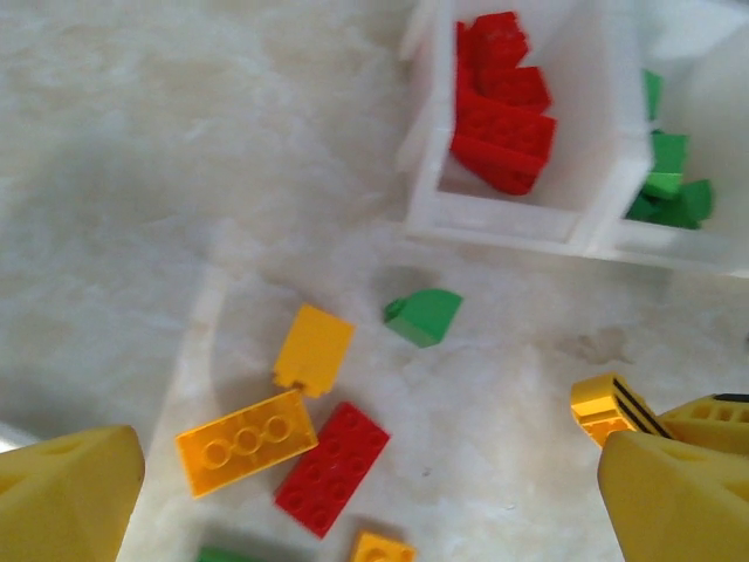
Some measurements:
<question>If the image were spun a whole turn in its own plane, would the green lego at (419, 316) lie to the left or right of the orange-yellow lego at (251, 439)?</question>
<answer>right</answer>
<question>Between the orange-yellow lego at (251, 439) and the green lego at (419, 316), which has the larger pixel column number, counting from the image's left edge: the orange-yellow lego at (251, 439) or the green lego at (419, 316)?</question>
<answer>the green lego</answer>
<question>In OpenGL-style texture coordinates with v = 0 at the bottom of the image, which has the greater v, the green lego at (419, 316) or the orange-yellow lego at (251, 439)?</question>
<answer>the green lego</answer>
